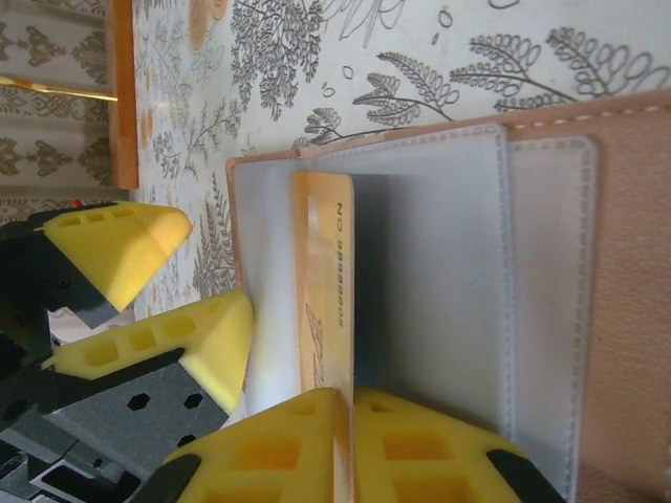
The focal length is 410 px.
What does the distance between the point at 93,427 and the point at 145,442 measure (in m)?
0.019

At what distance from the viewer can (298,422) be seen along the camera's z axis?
2.90 inches

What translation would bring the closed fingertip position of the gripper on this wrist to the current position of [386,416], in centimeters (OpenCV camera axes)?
(0.8, -0.5, -1.8)

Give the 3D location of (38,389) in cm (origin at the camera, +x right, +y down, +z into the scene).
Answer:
(-8.3, 3.8, 11.2)

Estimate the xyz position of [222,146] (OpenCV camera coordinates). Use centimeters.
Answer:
(-5.7, -5.2, 20.2)

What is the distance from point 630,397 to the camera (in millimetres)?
57

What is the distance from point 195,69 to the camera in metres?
0.235

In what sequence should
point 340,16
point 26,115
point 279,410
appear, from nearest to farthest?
point 279,410 < point 340,16 < point 26,115

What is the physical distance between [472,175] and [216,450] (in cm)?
6.4

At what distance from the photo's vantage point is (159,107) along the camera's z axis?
33.2 cm

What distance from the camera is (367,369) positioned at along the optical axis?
0.105m

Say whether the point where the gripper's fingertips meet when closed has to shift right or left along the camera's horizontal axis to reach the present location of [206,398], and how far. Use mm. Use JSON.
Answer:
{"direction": "left", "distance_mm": 44}

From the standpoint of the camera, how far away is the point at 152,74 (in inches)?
13.76

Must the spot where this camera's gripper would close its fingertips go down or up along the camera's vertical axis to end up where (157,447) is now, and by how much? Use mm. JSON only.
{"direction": "down", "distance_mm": 27}

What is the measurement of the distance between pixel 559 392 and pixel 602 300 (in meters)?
0.017

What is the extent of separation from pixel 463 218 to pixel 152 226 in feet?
0.579

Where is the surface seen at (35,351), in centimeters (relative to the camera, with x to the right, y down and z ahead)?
(-11.7, 3.9, 15.6)

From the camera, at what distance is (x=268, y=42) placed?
0.497 feet

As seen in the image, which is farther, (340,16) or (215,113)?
(215,113)

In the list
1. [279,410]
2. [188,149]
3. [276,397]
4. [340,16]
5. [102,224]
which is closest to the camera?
[279,410]

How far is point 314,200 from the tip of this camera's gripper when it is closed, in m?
0.048

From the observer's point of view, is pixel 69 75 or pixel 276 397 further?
pixel 69 75

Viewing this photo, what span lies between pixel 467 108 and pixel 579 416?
0.187 ft

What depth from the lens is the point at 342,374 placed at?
0.084 metres

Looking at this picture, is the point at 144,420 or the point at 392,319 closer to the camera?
the point at 392,319

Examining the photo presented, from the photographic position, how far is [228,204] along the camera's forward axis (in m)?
0.201
